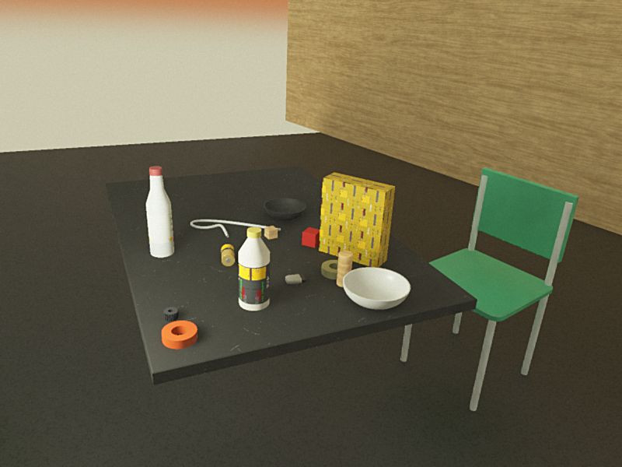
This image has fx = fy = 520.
Does the camera see point (192, 424) at a greater distance than the battery at (228, 255)?
a) Yes b) No
a

Depth reading at the box at (356, 218)?
a) 0.60 m b) 1.32 m c) 0.89 m
b

From the camera's point of view, is point (46, 451) or point (167, 219) farther away?
a) point (46, 451) b) point (167, 219)
a

